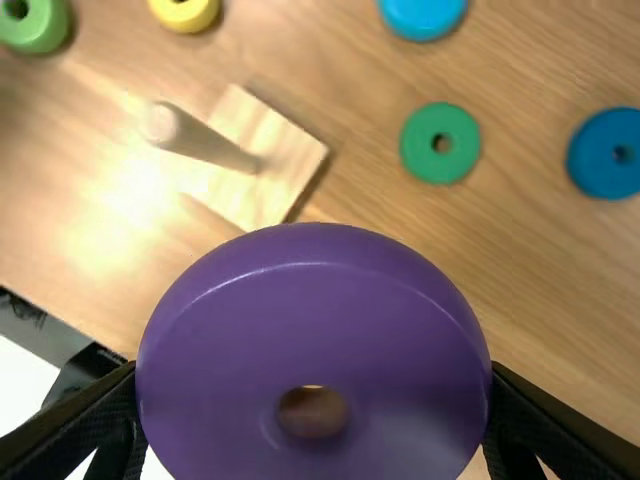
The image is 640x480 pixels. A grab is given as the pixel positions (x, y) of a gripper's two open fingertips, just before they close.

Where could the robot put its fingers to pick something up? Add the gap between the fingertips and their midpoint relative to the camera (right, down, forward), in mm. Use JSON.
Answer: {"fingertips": [[419, 94], [449, 196]], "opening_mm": 80, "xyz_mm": [92, -72, 293]}

